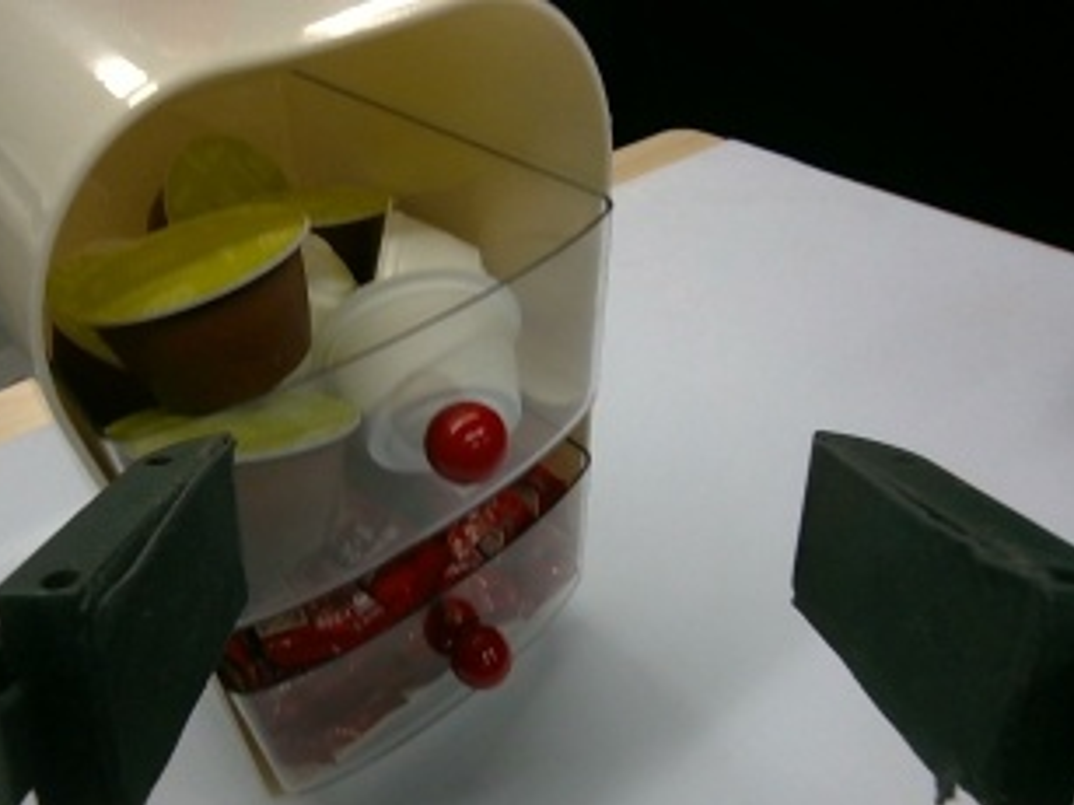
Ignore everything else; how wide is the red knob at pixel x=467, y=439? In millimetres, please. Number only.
16
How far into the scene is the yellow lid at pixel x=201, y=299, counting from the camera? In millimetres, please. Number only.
142
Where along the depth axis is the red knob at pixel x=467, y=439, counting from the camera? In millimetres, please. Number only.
150
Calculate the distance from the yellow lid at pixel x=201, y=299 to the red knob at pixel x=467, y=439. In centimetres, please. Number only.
5.7
